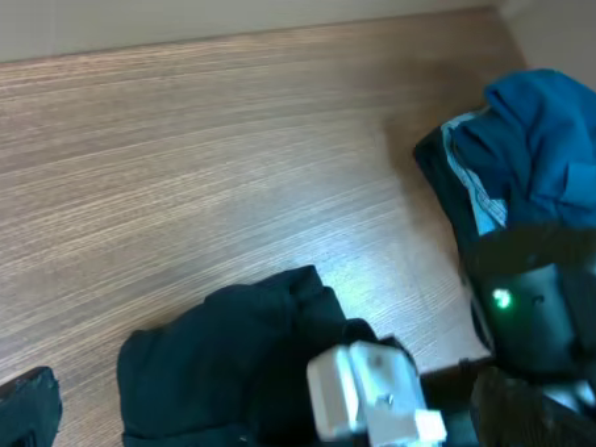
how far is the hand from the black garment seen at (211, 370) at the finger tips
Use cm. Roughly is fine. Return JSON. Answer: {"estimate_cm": 25}
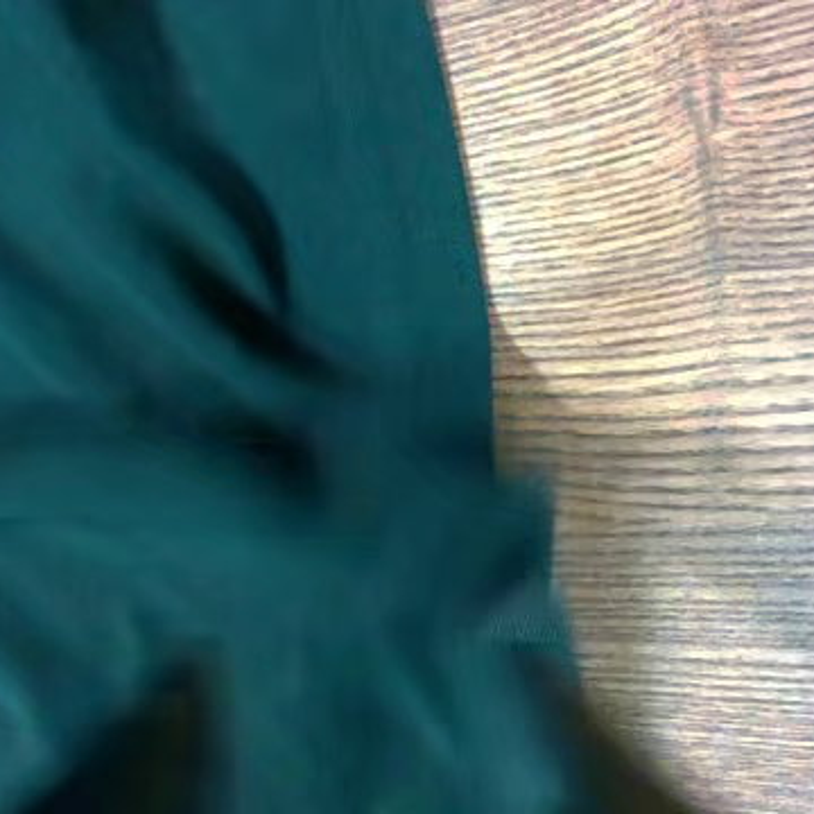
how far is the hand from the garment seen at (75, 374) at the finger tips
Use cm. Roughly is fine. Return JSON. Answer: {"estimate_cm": 13}
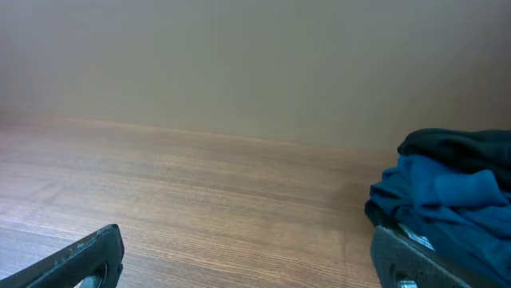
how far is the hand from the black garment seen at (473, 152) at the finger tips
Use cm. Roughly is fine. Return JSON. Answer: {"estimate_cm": 31}
